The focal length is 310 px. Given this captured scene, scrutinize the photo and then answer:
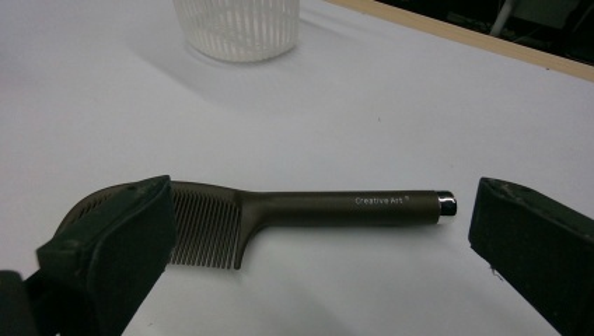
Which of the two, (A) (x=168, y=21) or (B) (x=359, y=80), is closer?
(B) (x=359, y=80)

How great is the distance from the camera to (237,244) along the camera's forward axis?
0.516 feet

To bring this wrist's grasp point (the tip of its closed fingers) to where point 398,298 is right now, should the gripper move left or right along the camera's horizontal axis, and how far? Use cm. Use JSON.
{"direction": "right", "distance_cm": 4.1}

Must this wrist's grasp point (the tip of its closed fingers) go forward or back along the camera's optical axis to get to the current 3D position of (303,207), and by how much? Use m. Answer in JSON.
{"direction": "forward", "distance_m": 0.049}

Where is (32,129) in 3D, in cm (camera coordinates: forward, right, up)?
(22.9, -19.9, 2.9)

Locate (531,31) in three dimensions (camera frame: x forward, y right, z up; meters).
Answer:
(1.431, 1.114, 0.645)

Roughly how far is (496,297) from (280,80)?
8.61 inches

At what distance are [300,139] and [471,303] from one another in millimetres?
140

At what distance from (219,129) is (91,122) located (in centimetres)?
10.1

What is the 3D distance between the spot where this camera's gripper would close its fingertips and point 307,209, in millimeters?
51

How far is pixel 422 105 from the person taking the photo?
0.248 m

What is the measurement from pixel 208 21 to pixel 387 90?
0.165 m

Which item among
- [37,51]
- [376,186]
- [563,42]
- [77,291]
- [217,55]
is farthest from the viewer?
[563,42]

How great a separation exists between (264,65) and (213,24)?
0.183ft

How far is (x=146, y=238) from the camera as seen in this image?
0.069 metres

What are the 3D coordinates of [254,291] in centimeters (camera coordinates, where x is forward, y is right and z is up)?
(14.9, -2.1, -6.1)

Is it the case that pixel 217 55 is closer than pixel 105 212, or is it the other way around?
pixel 105 212

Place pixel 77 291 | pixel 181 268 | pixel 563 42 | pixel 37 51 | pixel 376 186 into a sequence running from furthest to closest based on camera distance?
pixel 563 42
pixel 37 51
pixel 376 186
pixel 181 268
pixel 77 291

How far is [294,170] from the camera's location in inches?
7.94

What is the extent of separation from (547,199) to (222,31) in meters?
0.259

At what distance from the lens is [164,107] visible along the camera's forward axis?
247 mm

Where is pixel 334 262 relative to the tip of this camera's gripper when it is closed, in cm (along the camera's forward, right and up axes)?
(4.7, 1.1, -4.3)

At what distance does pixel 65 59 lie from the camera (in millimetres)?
298

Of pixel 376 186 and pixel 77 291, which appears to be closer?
pixel 77 291

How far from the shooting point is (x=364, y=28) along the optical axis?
0.339 metres

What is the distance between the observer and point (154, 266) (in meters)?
0.073

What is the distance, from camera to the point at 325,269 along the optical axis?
0.157 metres
